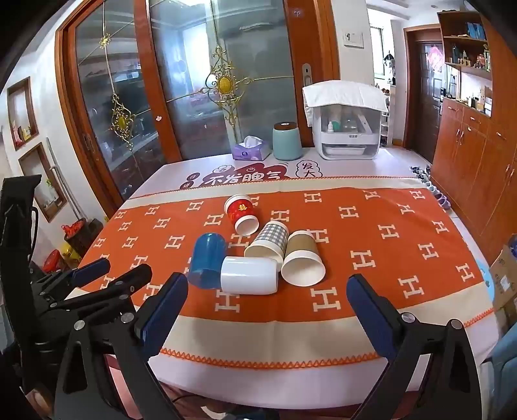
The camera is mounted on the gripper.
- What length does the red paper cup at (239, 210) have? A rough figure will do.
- 10 cm
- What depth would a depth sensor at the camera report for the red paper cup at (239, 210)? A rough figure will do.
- 45 cm
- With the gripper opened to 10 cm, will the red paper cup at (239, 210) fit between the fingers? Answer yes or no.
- yes
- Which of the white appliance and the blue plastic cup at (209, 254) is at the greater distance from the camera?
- the white appliance
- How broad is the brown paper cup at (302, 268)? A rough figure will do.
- 6 cm
